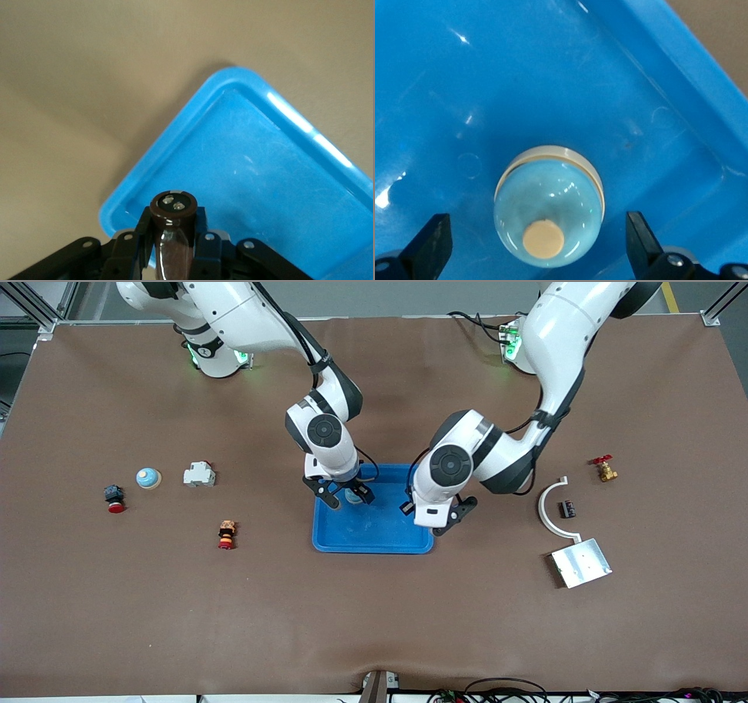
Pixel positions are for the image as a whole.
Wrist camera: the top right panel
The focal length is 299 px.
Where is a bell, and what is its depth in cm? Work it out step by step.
Location: (549, 202)
Endpoints: (549, 145), (549, 268)
Size in pixels = 268 - 145 = 123 px
Real size ~ 6.4 cm
Distance from the camera = focal length * real size / size in pixels = 299 * 6.4 / 123 = 15.6 cm
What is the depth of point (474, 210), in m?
0.189
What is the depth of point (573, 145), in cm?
17.7
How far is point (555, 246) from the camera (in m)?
0.144
